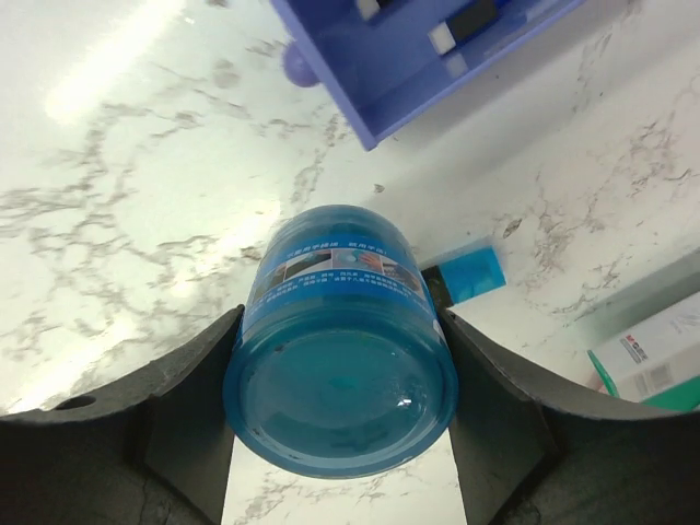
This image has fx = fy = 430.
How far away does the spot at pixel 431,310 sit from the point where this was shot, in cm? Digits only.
12.4
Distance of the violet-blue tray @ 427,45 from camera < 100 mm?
Nope.
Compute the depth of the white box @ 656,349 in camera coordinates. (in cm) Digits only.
23.2
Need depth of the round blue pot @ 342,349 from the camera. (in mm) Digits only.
103
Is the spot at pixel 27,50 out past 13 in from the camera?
Nope.
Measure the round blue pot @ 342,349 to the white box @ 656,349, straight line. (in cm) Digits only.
21.5
